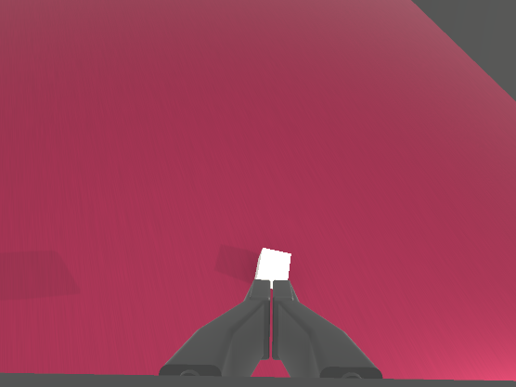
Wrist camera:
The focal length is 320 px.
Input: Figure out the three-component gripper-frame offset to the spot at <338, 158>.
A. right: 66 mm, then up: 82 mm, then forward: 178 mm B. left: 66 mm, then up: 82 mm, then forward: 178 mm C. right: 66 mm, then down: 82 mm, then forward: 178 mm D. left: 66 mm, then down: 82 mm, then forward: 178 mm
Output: A
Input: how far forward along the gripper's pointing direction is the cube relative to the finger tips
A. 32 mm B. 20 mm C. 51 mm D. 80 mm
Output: D
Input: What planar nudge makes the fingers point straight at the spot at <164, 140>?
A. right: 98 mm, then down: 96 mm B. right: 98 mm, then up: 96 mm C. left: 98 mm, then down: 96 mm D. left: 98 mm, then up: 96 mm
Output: D
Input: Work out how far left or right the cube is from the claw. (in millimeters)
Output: right: 1 mm
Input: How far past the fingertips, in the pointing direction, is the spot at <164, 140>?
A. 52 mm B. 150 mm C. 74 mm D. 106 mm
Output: B
